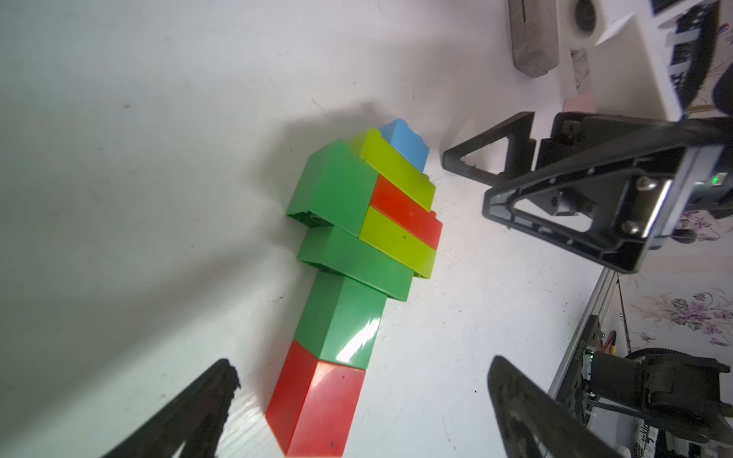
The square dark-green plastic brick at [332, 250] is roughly 0.7 inches across.
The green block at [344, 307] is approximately 1.7 inches in width.
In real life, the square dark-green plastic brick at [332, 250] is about 2.6 inches long.
